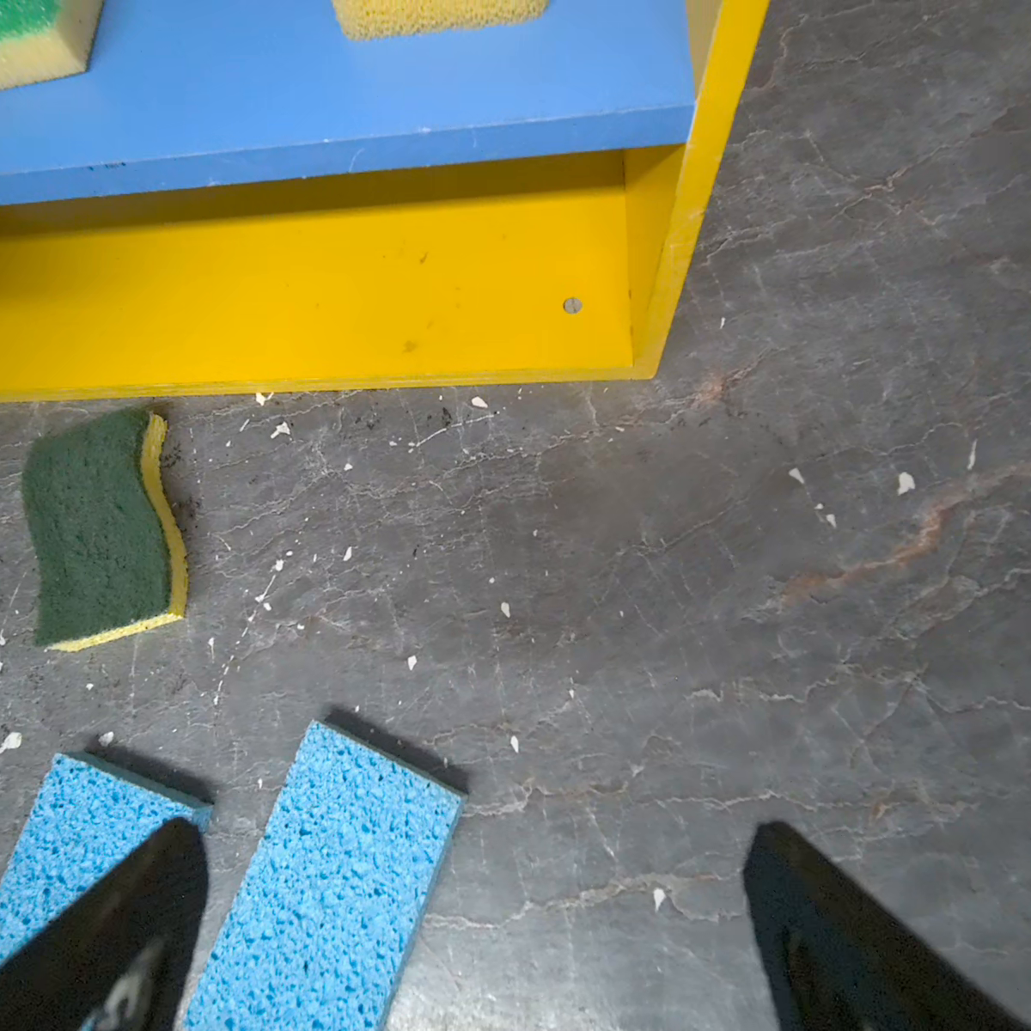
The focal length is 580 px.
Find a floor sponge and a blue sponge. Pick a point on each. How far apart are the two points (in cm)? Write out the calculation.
Floor sponge: pixel (110, 552), depth ≈ 28.7 cm
Blue sponge: pixel (305, 960), depth ≈ 23.3 cm
Gap across the image ≈ 18.9 cm
Depth gap = 28.7 − 23.3 = 5.4 cm
Distance = √(gap across the image² + depth gap²) = √(18.9² + 5.4²) = 19.7 cm
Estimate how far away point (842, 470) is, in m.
0.277
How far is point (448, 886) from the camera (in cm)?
24.8
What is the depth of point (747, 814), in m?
0.241
